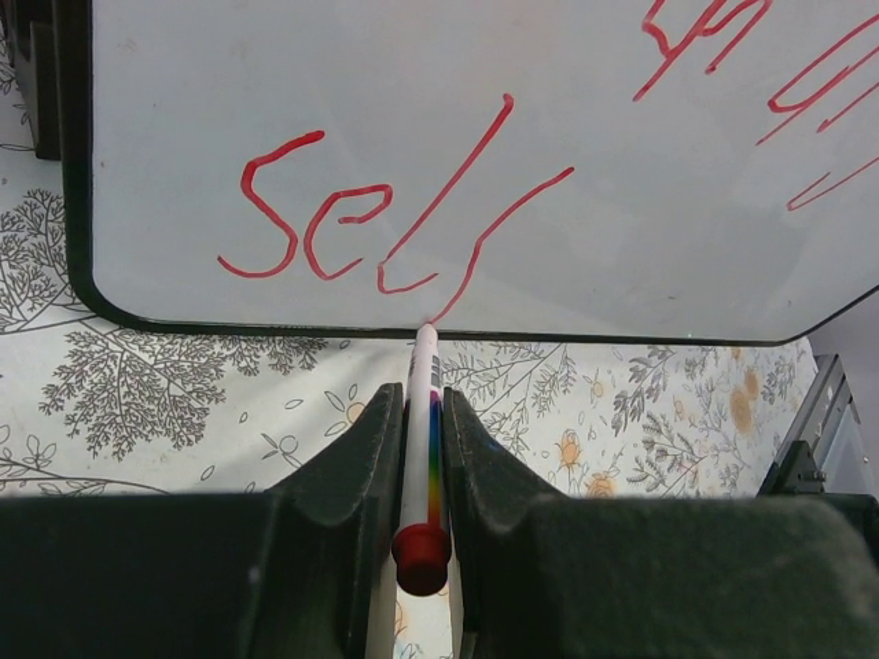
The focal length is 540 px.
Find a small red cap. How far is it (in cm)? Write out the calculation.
Pixel: (422, 545)
Edges: (422, 525), (422, 595)
Size in pixels = 595 − 525 = 70 px
Real size ≈ 1.1 cm
Depth = focal length × real size / size in pixels = 540 × 1.1 / 70 = 8.5 cm
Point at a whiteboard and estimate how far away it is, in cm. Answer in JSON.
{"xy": [574, 168], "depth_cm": 16.7}
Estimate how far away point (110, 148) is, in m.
0.117
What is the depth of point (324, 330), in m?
0.199
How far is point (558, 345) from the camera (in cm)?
30.8
